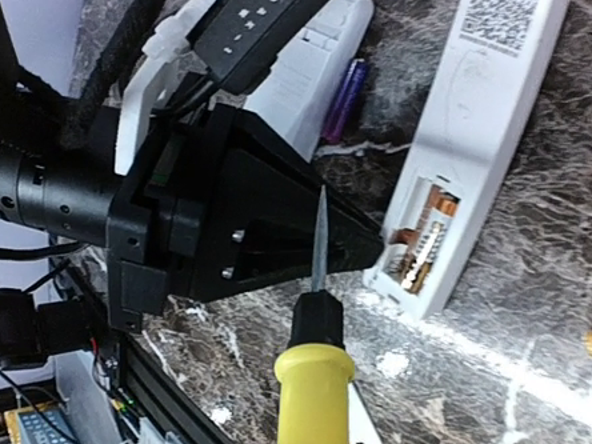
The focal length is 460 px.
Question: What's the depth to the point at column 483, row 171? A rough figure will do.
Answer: About 16 cm.

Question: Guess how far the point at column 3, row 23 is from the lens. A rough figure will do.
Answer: About 12 cm.

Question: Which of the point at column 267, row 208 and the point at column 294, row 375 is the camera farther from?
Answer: The point at column 267, row 208.

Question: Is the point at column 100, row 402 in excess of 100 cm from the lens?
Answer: No.

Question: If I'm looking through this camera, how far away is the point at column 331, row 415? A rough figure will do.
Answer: About 9 cm.

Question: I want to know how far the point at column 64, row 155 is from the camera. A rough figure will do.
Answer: About 15 cm.

